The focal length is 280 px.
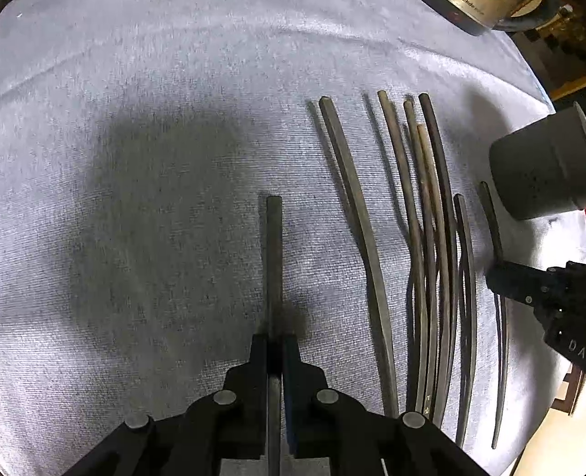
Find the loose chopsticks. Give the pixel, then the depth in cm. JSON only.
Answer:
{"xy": [420, 250], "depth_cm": 14.4}

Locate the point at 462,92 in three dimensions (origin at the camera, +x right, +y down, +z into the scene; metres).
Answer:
(0.150, -0.132, 0.189)

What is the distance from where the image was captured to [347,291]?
0.133m

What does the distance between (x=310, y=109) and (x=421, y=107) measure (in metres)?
0.086

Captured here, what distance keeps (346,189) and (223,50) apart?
10.9 cm

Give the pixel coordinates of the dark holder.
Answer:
(543, 173)

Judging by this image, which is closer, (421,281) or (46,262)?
(46,262)

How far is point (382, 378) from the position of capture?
133mm

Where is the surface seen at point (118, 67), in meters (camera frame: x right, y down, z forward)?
(-0.097, -0.104, 0.117)

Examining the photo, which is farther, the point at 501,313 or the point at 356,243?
the point at 501,313

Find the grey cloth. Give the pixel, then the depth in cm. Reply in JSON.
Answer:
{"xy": [133, 186], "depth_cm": 11.2}

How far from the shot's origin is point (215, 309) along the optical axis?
0.378ft

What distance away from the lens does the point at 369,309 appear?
13.5cm

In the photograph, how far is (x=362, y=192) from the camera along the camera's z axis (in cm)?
14.1

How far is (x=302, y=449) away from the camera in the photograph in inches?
2.38

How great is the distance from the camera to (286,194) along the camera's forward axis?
5.16 inches

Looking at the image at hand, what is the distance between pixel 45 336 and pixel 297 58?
0.206 m

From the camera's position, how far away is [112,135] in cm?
11.2

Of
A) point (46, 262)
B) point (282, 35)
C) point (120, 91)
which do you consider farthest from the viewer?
point (282, 35)

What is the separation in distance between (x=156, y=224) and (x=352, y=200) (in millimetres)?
94
